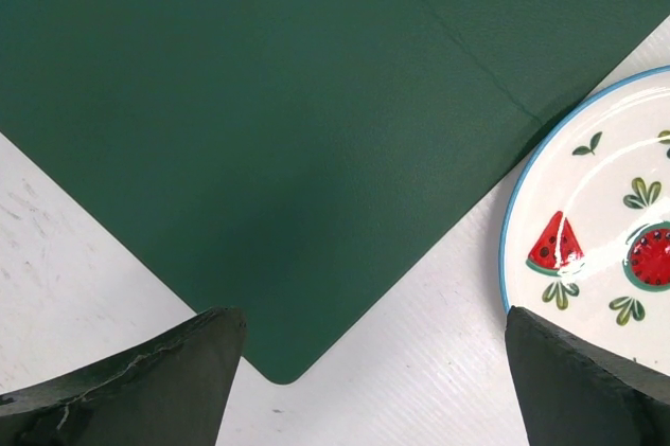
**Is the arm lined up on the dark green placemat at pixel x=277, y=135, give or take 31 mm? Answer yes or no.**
no

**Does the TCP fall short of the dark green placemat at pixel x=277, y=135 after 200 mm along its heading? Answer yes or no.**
no

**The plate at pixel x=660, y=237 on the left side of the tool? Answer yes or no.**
no

